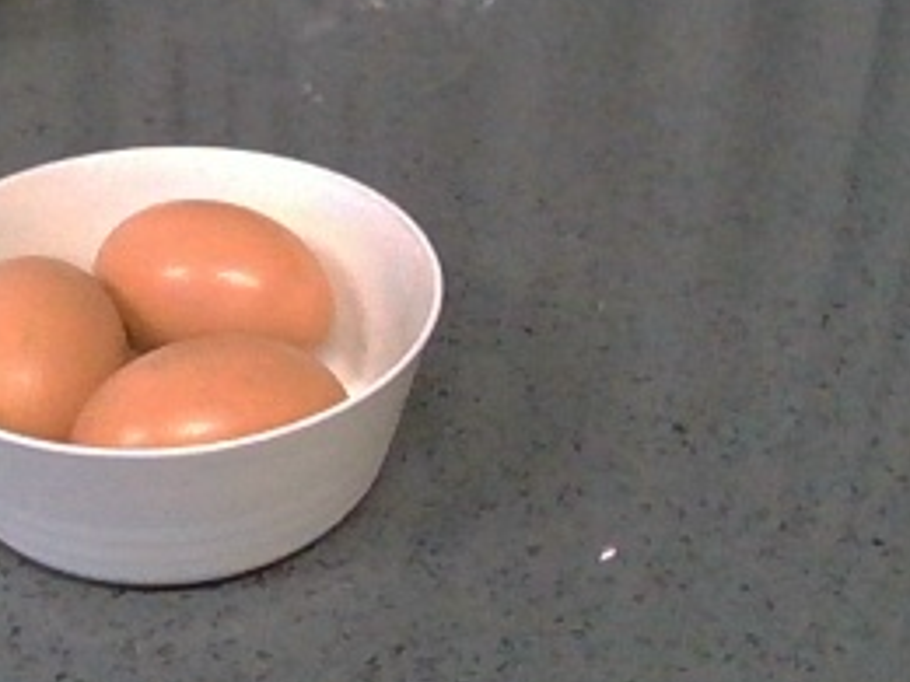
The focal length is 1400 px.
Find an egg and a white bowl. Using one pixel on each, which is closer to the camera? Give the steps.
Egg: pixel (190, 267), depth: about 31.1 cm
White bowl: pixel (190, 512), depth: about 25.6 cm
Compare the depths: 25.6 < 31.1
Closer to the camera: white bowl
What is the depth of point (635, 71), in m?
0.50
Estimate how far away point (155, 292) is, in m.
0.31
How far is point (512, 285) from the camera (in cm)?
37.9
